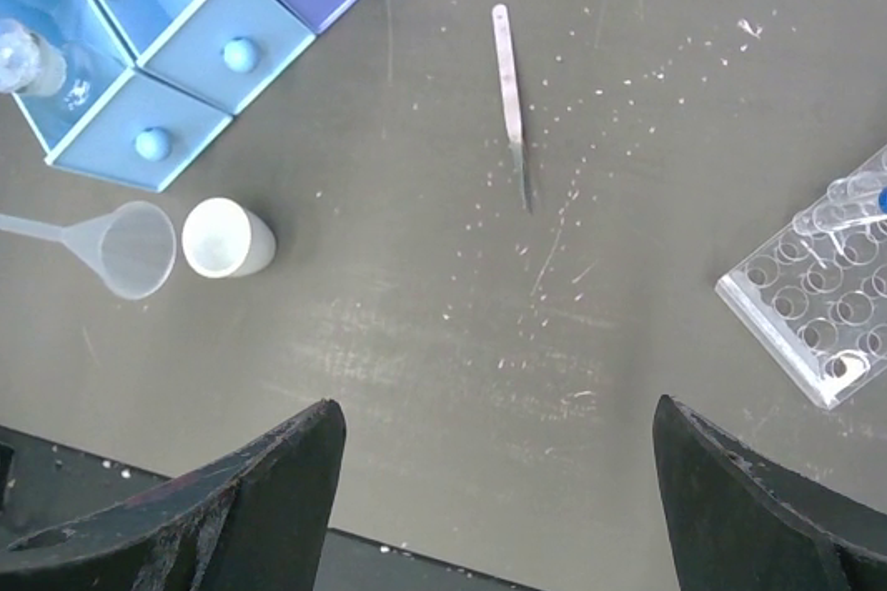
In a straight line, how far is the small white cup from the fingertips?
Options: 11.1 inches | 23.8 inches | 2.4 inches | 5.1 inches

11.1 inches

left/right distance from the fingertips to the funnel
Options: left 9.9 inches | right 9.9 inches

left 9.9 inches

Project the fingertip-to-funnel vector onto the approach axis: how long is it?
Options: 4.8 inches | 9.3 inches

9.3 inches

